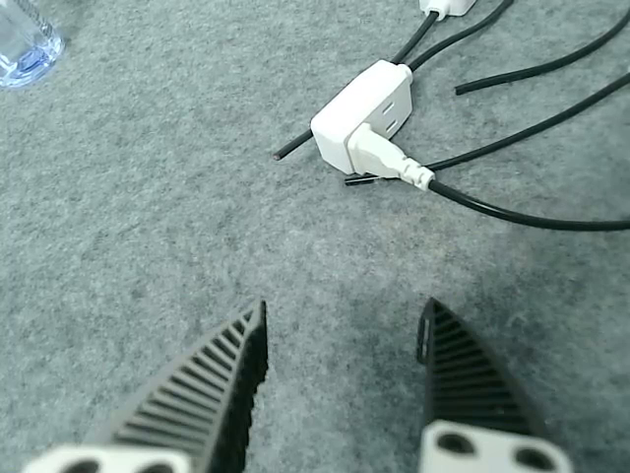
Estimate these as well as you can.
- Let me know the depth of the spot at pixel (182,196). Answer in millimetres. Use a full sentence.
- In camera coordinates, the spot at pixel (182,196) has a depth of 209 mm.
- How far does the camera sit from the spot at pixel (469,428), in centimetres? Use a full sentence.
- Seen from the camera, the spot at pixel (469,428) lies at a depth of 8.1 cm.
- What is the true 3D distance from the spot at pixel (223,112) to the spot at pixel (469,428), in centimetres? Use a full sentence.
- The spot at pixel (469,428) lies at a distance from the spot at pixel (223,112) of about 18.9 cm.
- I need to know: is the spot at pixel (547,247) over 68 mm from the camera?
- yes
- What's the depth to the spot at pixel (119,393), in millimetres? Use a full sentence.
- Relative to the camera, the spot at pixel (119,393) sits at a depth of 177 mm.
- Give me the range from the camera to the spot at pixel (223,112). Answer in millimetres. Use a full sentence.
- The camera sees the spot at pixel (223,112) at a depth of 225 mm.
